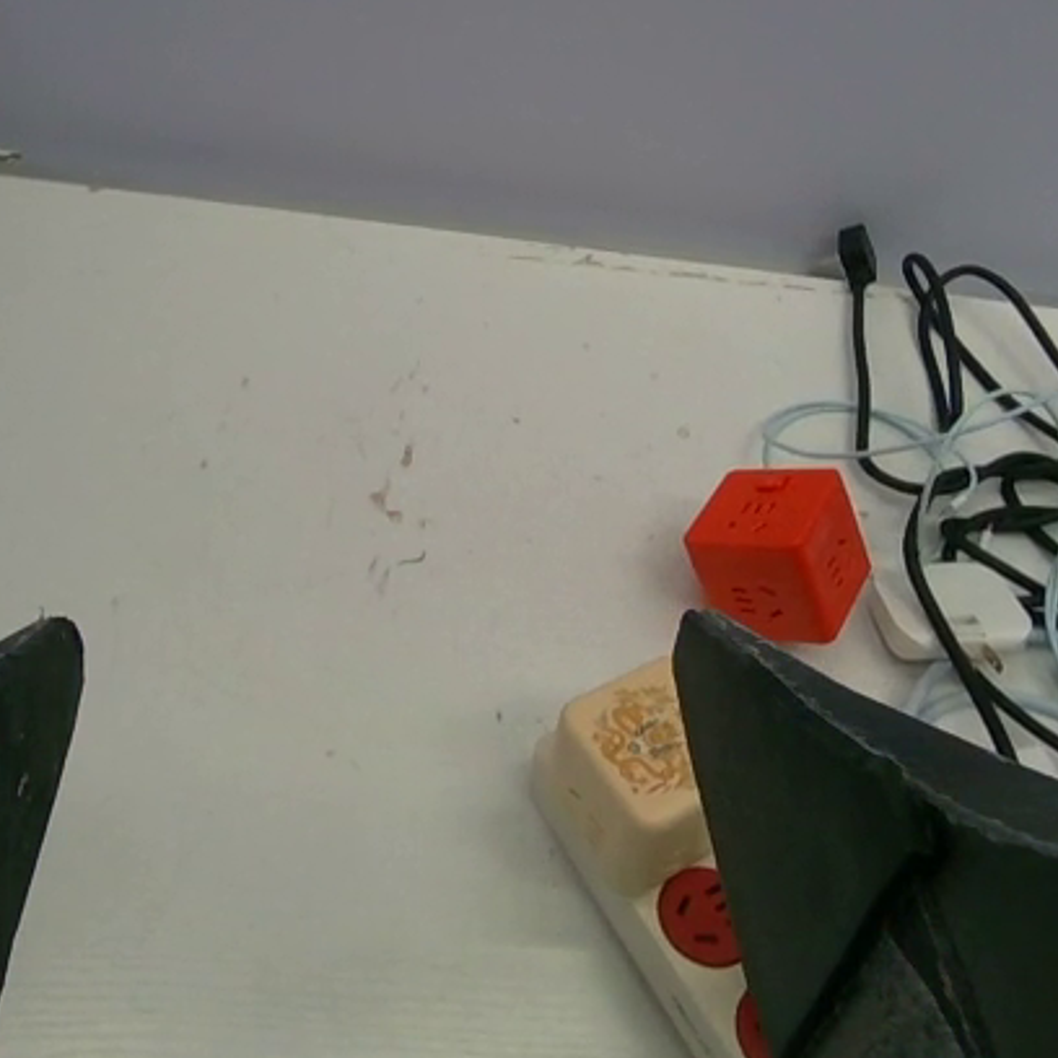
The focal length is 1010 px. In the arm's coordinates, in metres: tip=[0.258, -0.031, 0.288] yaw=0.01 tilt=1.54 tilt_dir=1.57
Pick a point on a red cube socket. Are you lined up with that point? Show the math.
Red cube socket: at (774, 545)
Going straight down, the gripper lands at: (327, 1027)
Error right in the image ≈ 0.181 m
Error up in the image ≈ 0.175 m
Image right, in the arm's axes = (cos(yaw), sin(yaw)) = (cos(0.01), sin(0.01)) = (1.000, 0.010)
Image up, in the arm's axes = (-sin(yaw), cos(yaw)) = (-0.010, 1.000)
Move = error right × image right + error up × image up = 0.181 × (1.000, 0.010) + 0.175 × (-0.010, 1.000) = (0.179, 0.177) m
New position = tip + move = (0.258, -0.031) + (0.179, 0.177) = (0.437, 0.146) m
Length of the move = √(0.179² + 0.177²) = 0.252 m
Lined up (within 0.02 m)? 0.252 ≥ 0.02, so no
